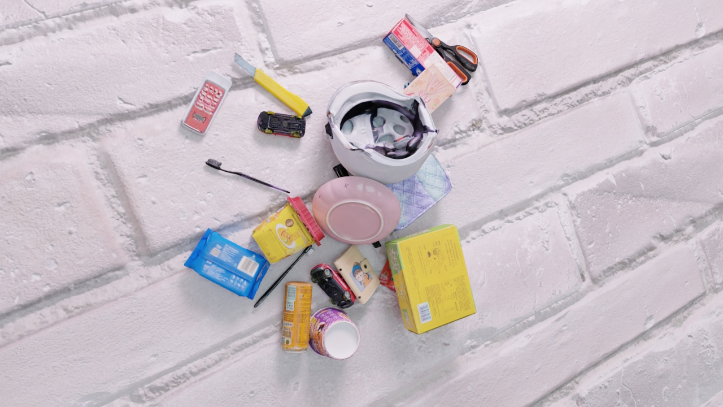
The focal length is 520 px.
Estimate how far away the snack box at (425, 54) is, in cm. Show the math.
Edges: (397, 22), (456, 88)
Physical size across the line of sight ≈ 21.0 cm
Size in pixels = √((456 - 397)² + (88 - 22)²) = 89 px
Distance = focal length × physical size / size in pixels = 520 × 21.0 / 89 = 122.7 cm
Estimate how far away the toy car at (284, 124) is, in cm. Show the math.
Edges: (257, 121), (305, 127)
Physical size across the line of sight ≈ 10.6 cm
Size in pixels = √((305 - 257)² + (127 - 121)²) = 48 px
Distance = focal length × physical size / size in pixels = 520 × 10.6 / 48 = 114.8 cm
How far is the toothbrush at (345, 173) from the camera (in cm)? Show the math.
Edges: (336, 164), (380, 245)
Physical size across the line of sight ≈ 21.0 cm
Size in pixels = √((380 - 336)² + (245 - 164)²) = 92 px
Distance = focal length × physical size / size in pixels = 520 × 21.0 / 92 = 118.7 cm
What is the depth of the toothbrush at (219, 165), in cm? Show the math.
Edges: (207, 159), (286, 193)
Physical size across the line of sight ≈ 18.4 cm
Size in pixels = √((286 - 207)² + (193 - 159)²) = 86 px
Distance = focal length × physical size / size in pixels = 520 × 18.4 / 86 = 111.3 cm
